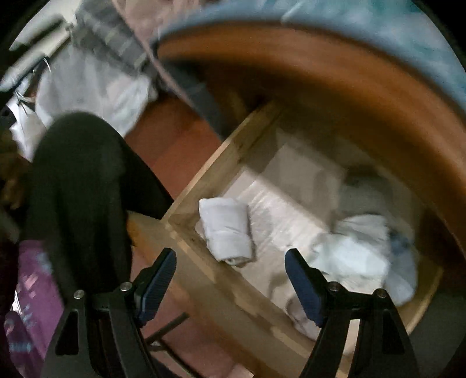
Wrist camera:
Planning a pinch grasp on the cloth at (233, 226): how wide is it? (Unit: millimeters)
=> Roughly 63 millimeters.
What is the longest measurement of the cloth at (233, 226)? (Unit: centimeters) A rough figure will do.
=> Roughly 10 centimeters.
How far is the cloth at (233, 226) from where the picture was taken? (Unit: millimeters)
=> Roughly 244 millimeters.
